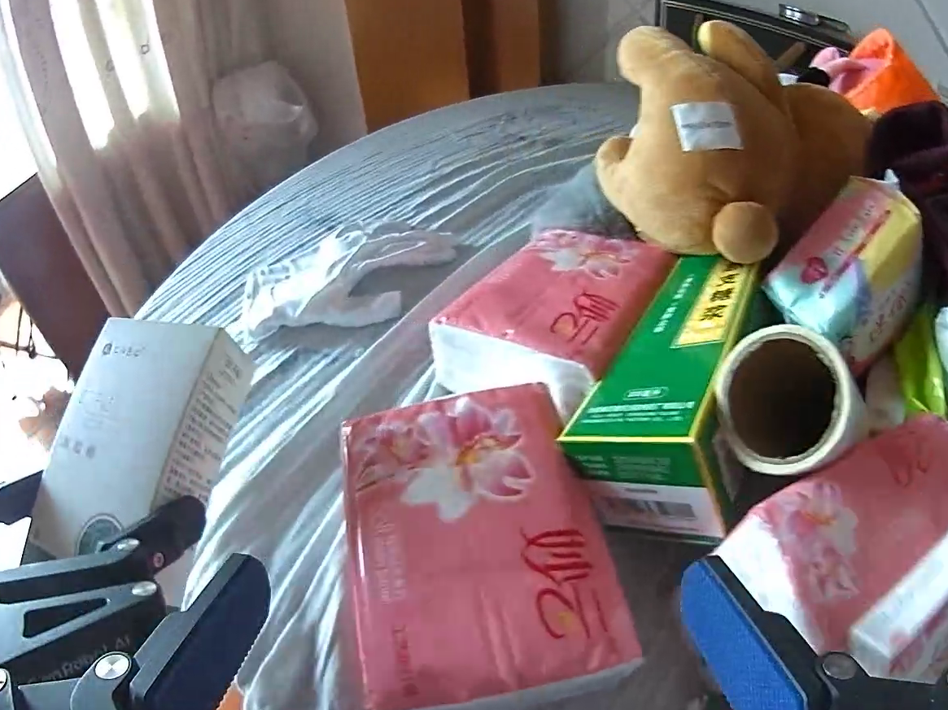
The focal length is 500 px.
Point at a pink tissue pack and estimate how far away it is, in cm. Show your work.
Location: (478, 549)
Opposite edges: (346, 578), (601, 526)
Size in the image = √((601 - 346)² + (578 - 526)²) = 260 px
True size ≈ 8.5 cm
Distance from the camera = focal length · true size / size in the image = 500 · 8.5 / 260 = 16.3 cm
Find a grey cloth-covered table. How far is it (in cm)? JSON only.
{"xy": [405, 183], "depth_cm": 43.4}
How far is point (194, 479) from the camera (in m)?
0.170
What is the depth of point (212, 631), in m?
0.079
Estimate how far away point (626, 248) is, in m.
0.250
